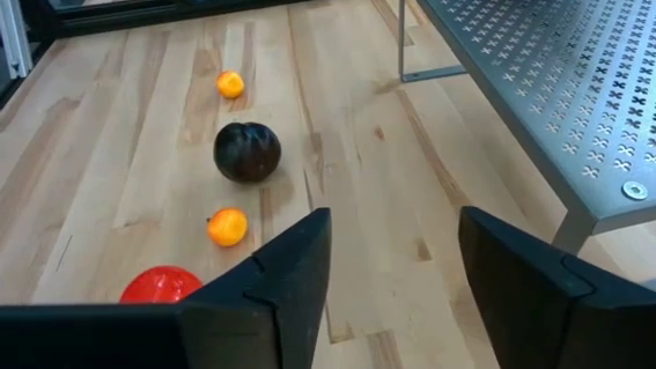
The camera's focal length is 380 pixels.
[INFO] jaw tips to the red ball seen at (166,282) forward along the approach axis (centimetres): 10.9
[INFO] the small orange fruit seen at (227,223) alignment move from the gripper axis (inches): 4.9 left, 3.7 down
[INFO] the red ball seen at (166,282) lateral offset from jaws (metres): 0.145 left
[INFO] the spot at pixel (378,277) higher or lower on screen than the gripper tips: lower
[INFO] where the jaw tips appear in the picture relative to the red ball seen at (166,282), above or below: above
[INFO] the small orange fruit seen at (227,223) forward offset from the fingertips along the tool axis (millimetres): 170
